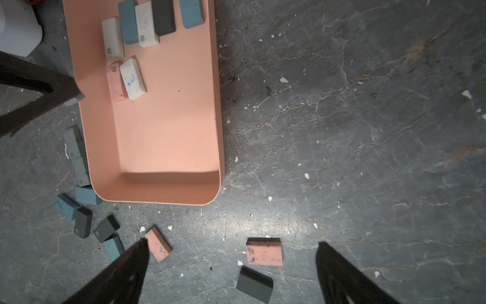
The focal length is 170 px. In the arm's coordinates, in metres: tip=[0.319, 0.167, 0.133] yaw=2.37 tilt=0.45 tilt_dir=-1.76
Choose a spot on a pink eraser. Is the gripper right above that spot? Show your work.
Pink eraser: pixel (159, 247)
Spot straight below the gripper: (261, 185)
Error right in the image: about -0.148 m
Error up in the image: about -0.098 m
Image right, in the arm's axes = (cos(yaw), sin(yaw)) = (cos(2.37), sin(2.37)) = (-0.717, 0.697)
Image up, in the arm's axes = (-sin(yaw), cos(yaw)) = (-0.697, -0.717)
Move = error right * image right + error up * image up = -0.148 * (-0.717, 0.697) + (-0.098) * (-0.697, -0.717) = (0.174, -0.033) m
New position = tip + move = (0.319, 0.167) + (0.174, -0.033) = (0.493, 0.134) m
Distance to move = sqrt(0.174^2 + (-0.033)^2) = 0.177 m
Lined up (within 0.02 m)? 0.177 >= 0.02, so no
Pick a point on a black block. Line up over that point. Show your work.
Black block: pixel (255, 284)
Spot straight below the gripper: (261, 185)
Error right in the image: about -0.005 m
Error up in the image: about -0.123 m
Image right, in the arm's axes = (cos(yaw), sin(yaw)) = (cos(2.37), sin(2.37)) = (-0.717, 0.697)
Image up, in the arm's axes = (-sin(yaw), cos(yaw)) = (-0.697, -0.717)
Move = error right * image right + error up * image up = -0.005 * (-0.717, 0.697) + (-0.123) * (-0.697, -0.717) = (0.089, 0.085) m
New position = tip + move = (0.319, 0.167) + (0.089, 0.085) = (0.408, 0.252) m
Distance to move = sqrt(0.089^2 + 0.085^2) = 0.123 m
Already lined up (within 0.02 m)? 0.123 >= 0.02, so no
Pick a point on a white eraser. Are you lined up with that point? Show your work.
White eraser: pixel (110, 24)
Spot straight below the gripper: (261, 185)
Error right in the image: about -0.207 m
Error up in the image: about 0.199 m
Image right, in the arm's axes = (cos(yaw), sin(yaw)) = (cos(2.37), sin(2.37)) = (-0.717, 0.697)
Image up, in the arm's axes = (-sin(yaw), cos(yaw)) = (-0.697, -0.717)
Move = error right * image right + error up * image up = -0.207 * (-0.717, 0.697) + 0.199 * (-0.697, -0.717) = (0.010, -0.287) m
New position = tip + move = (0.319, 0.167) + (0.010, -0.287) = (0.329, -0.120) m
Distance to move = sqrt(0.010^2 + (-0.287)^2) = 0.287 m
Lined up (within 0.02 m)? 0.287 >= 0.02, so no
